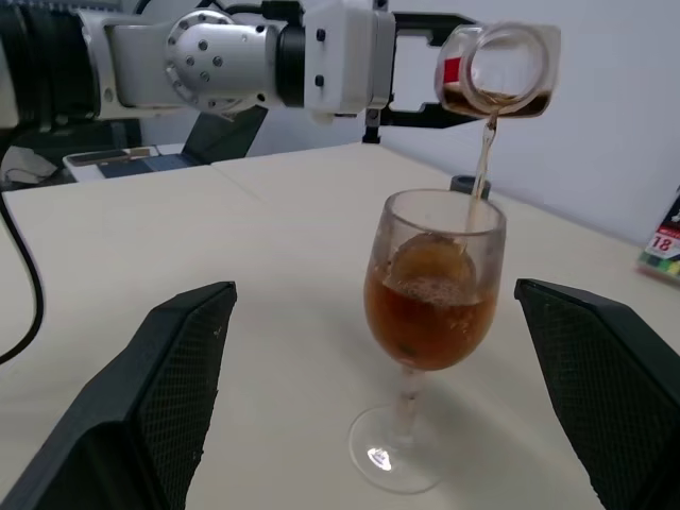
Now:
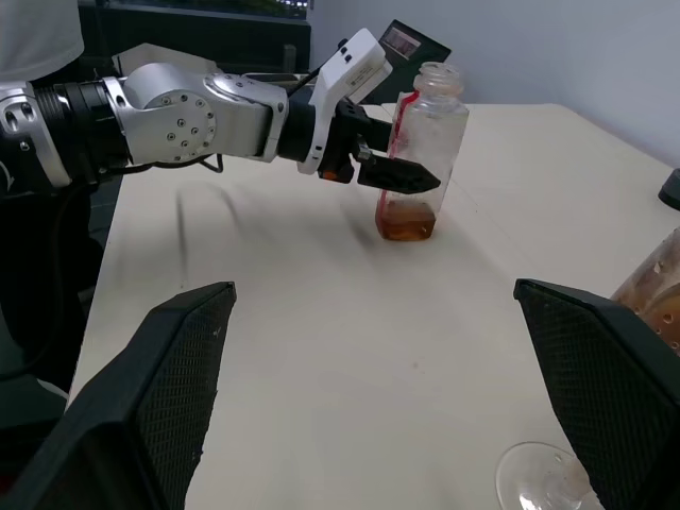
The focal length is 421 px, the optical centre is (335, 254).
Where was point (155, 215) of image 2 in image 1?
out of view
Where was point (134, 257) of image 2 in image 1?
out of view
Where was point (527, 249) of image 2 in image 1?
[351, 259]
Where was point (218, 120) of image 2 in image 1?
moved
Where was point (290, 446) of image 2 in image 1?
hidden
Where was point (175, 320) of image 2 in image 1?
on the gripper
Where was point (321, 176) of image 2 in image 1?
moved
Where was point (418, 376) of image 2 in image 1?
[271, 382]
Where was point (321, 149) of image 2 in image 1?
moved
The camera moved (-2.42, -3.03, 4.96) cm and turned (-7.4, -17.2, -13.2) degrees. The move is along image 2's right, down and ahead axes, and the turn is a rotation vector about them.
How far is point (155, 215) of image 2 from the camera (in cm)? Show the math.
Match in image 1: out of view, so can't triangulate
Depth ~ 41.7 cm
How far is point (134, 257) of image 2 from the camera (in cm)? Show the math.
Match in image 1: out of view, so can't triangulate
Depth ~ 36.4 cm
